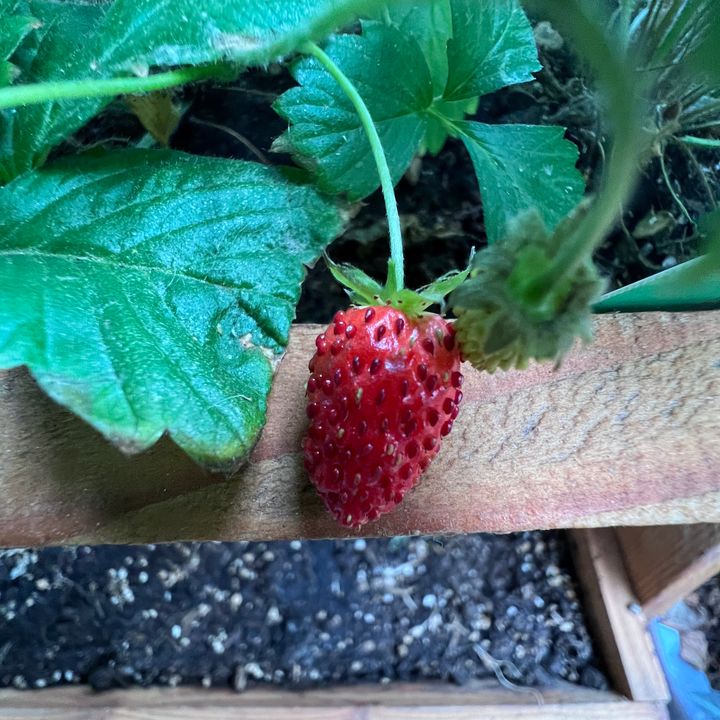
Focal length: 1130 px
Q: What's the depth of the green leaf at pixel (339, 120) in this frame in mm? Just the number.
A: 152
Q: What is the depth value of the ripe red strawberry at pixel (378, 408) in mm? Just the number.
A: 129
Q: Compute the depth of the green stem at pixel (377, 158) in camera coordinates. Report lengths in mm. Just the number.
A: 140
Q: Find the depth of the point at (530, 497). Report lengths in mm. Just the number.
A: 138
